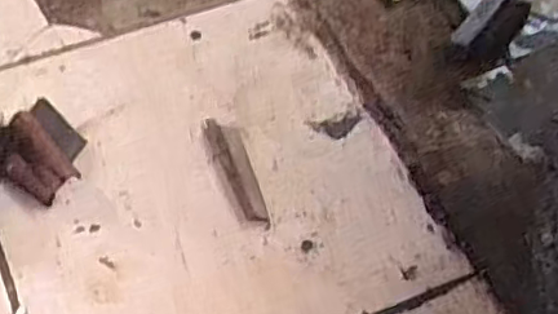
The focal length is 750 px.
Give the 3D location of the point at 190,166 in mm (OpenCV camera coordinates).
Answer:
(-87, 9, 731)

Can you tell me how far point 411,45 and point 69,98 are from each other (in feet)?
1.254

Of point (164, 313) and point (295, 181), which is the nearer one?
point (164, 313)

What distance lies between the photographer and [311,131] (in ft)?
2.529

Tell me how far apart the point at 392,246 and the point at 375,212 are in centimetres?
3.7

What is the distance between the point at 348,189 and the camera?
28.96 inches

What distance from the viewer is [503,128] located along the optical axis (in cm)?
78.0

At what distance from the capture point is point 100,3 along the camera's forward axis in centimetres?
84.1

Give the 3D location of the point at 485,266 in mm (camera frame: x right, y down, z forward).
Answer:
(186, 100, 694)

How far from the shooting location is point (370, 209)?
2.390 ft

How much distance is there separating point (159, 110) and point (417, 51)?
29.6cm

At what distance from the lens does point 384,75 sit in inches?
32.68

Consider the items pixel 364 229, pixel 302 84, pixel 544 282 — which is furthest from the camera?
pixel 302 84

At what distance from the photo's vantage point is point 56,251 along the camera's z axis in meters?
0.672

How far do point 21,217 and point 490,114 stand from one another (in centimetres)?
47.8

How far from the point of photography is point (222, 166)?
729 mm

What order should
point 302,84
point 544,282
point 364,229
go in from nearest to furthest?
point 544,282, point 364,229, point 302,84

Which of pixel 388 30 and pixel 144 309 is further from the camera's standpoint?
pixel 388 30

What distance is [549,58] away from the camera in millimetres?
822

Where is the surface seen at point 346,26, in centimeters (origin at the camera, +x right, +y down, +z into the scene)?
(7.8, -15.1, 87.3)

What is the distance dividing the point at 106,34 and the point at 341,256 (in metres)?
0.361

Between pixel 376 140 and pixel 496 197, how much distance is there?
5.39 inches

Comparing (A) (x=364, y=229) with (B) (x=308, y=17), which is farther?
(B) (x=308, y=17)
